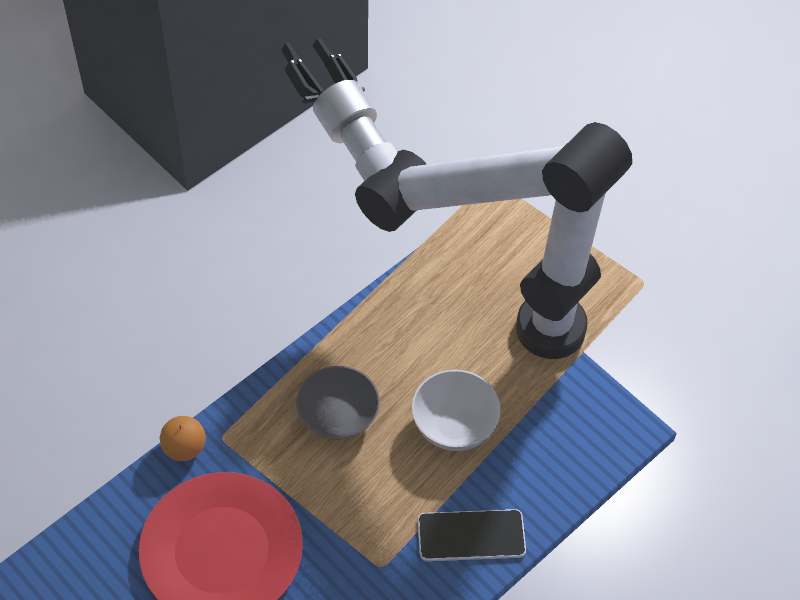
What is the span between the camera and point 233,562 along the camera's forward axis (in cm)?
225.2

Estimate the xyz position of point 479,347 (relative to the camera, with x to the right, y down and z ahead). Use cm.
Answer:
(13.1, 7.8, 247.2)

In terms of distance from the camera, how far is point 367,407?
239.1 cm

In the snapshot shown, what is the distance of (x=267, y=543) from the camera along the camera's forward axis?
227.0cm

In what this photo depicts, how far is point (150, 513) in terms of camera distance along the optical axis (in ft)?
7.47

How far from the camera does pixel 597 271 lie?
235.6 cm

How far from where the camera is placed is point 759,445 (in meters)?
3.19

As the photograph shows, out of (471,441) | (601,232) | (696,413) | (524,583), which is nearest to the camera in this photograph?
(471,441)

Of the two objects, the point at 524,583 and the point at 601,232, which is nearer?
the point at 524,583

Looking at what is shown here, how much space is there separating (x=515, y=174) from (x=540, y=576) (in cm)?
113.4

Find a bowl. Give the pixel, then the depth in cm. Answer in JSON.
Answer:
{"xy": [456, 409], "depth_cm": 240.3}

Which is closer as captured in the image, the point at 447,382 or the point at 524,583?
the point at 447,382

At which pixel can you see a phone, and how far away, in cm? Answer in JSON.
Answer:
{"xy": [471, 535], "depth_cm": 228.0}

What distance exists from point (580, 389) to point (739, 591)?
817 millimetres

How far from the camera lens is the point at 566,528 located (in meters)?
2.30

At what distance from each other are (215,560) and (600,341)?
1320 millimetres

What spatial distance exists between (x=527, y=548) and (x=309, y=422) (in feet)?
1.29

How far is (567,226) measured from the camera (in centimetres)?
219.2

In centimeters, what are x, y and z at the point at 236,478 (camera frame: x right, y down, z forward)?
(-25.2, 27.5, 231.4)
